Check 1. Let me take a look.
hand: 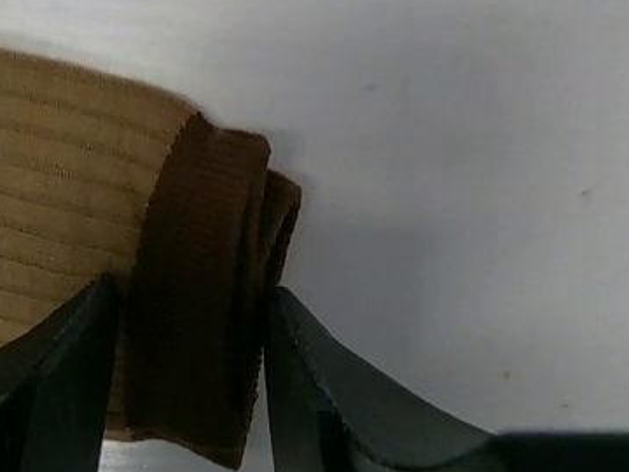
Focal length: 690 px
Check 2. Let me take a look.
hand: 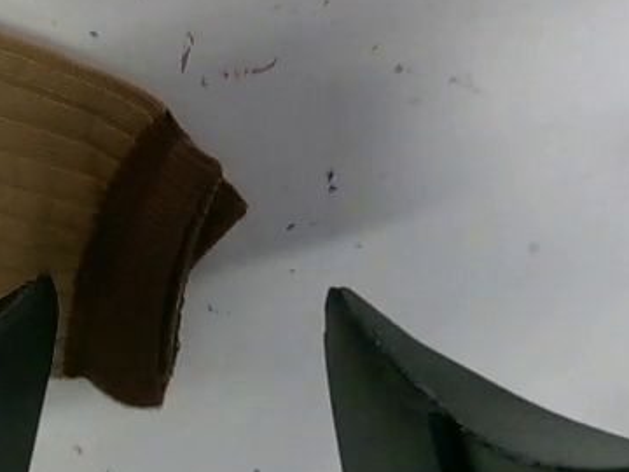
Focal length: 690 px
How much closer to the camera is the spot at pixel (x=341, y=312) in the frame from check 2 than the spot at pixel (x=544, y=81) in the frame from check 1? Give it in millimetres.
21 millimeters.
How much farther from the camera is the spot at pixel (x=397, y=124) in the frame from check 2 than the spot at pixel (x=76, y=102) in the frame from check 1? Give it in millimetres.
48 millimeters.
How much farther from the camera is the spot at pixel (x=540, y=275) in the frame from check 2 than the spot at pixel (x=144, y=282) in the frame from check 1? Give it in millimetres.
86 millimeters.
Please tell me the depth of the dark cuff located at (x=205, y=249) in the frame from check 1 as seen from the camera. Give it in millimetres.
Approx. 138 millimeters.
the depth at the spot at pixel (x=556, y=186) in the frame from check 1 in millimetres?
Approx. 159 millimeters.
